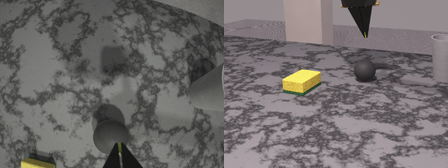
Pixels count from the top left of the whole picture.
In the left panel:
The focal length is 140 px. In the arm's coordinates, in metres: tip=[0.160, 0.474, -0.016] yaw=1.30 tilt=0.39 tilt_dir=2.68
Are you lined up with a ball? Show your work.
Ball: at (110, 135)
Where the gripper would land: (113, 135)
Offset right in the image ≈ -0.004 m
Offset up in the image ≈ 0.001 m
Image right, in the arm's axes = (cos(yaw), sin(yaw)) = (cos(1.30), sin(1.30)) = (0.267, 0.964)
Image up, in the arm's axes = (-sin(yaw), cos(yaw)) = (-0.964, 0.267)
Move = offset right × image right + offset up × image up = -0.004 × (0.267, 0.964) + 0.001 × (-0.964, 0.267) = (-0.002, -0.004) m
New position = tip + move = (0.160, 0.474) + (-0.002, -0.004) = (0.158, 0.470) m
Length of the move = √((-0.002)² + (-0.004)²) = 0.004 m
Lined up (within 0.02 m)? 0.004 < 0.02, so yes
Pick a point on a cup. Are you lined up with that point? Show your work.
Cup: at (214, 89)
Where the gripper would land: (113, 135)
Offset right in the image ≈ 0.156 m
Offset up in the image ≈ 0.061 m
Image right, in the arm's axes = (cos(yaw), sin(yaw)) = (cos(1.30), sin(1.30)) = (0.267, 0.964)
Image up, in the arm's axes = (-sin(yaw), cos(yaw)) = (-0.964, 0.267)
Move = offset right × image right + offset up × image up = 0.156 × (0.267, 0.964) + 0.061 × (-0.964, 0.267) = (-0.017, 0.167) m
New position = tip + move = (0.160, 0.474) + (-0.017, 0.167) = (0.143, 0.641) m
Length of the move = √((-0.017)² + 0.167²) = 0.168 m
Lined up (within 0.02 m)? 0.168 ≥ 0.02, so no
